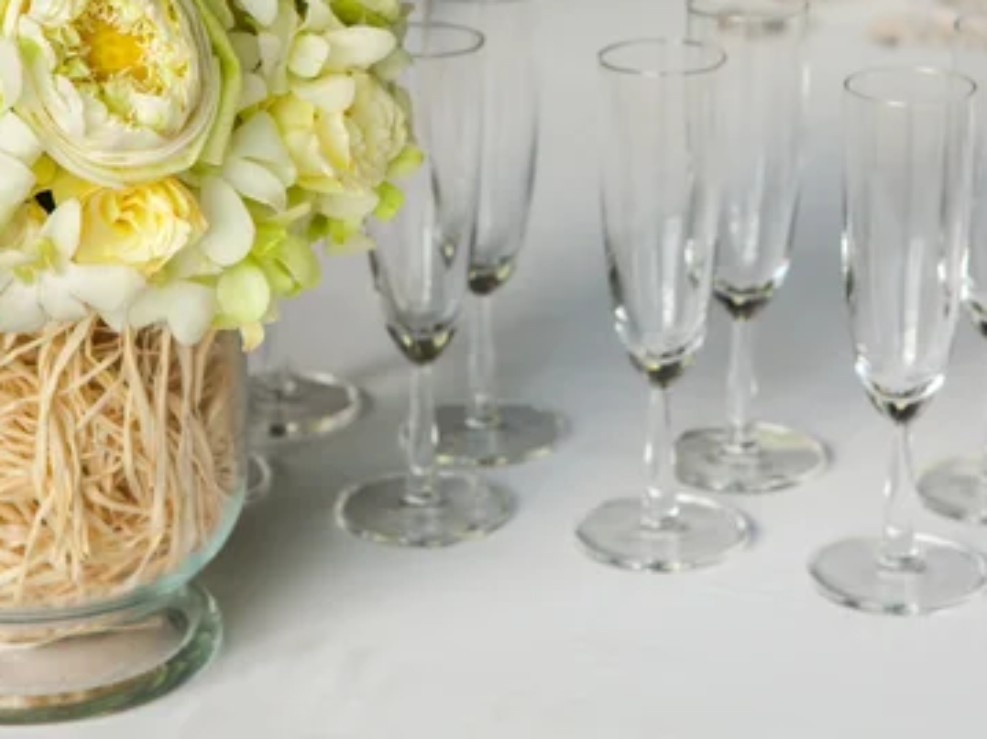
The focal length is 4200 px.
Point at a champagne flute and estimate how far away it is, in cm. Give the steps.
Position in the image: (905, 311)
Endpoints: (900, 614), (905, 70)
Span in pixels = sqrt((905 - 900)**2 + (614 - 70)**2) = 544 px
Physical span ~ 19.4 cm
Distance = focal length * physical span / span in pixels = 4200 * 19.4 / 544 = 149.8 cm
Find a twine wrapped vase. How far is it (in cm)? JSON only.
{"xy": [31, 506], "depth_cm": 143.5}
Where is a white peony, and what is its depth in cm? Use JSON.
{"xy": [114, 61], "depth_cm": 134.1}
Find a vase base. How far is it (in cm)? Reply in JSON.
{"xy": [39, 666], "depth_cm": 147.1}
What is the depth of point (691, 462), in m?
1.651
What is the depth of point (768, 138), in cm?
158.3
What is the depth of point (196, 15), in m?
1.348
